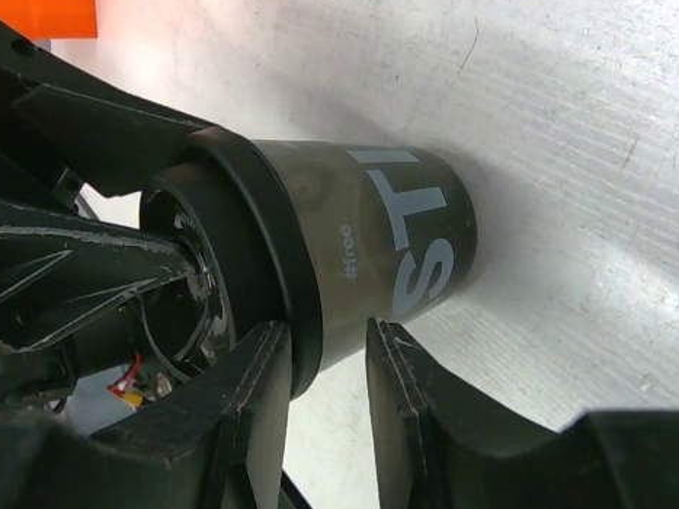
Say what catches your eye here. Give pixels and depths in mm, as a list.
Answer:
- takeout coffee (364, 246): 166 mm

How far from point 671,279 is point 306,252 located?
10.8 cm

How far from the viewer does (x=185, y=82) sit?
379 mm

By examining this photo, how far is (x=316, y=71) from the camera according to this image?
272 mm

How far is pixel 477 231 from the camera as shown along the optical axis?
0.22 meters

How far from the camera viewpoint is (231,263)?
14.5 cm

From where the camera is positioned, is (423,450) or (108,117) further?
(108,117)

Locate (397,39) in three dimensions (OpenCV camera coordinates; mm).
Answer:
(24, -87, 229)

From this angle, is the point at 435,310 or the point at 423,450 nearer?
the point at 423,450

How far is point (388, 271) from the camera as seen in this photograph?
17.4cm

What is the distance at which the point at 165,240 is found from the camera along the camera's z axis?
6.62 inches

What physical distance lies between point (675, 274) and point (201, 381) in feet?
0.46

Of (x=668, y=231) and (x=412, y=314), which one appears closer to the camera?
(x=668, y=231)

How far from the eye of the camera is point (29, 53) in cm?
19.3

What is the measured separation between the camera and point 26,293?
19.0 centimetres

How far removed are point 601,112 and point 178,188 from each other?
0.418ft

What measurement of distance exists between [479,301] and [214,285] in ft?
0.35

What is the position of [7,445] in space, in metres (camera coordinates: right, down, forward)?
(-0.019, 0.011, 0.032)
